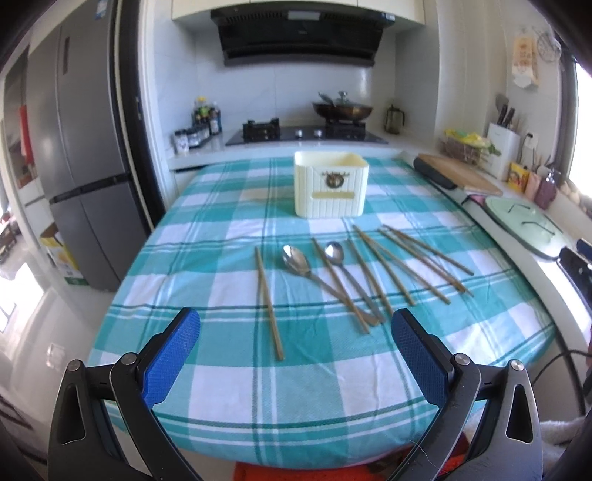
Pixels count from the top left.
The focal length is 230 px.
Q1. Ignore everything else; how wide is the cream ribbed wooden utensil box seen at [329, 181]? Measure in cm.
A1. 15.8

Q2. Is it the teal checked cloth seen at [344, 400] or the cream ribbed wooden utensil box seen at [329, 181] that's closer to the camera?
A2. teal checked cloth

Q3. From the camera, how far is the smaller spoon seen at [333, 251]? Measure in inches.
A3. 15.8

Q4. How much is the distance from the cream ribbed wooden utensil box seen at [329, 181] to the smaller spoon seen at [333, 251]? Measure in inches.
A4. 6.2

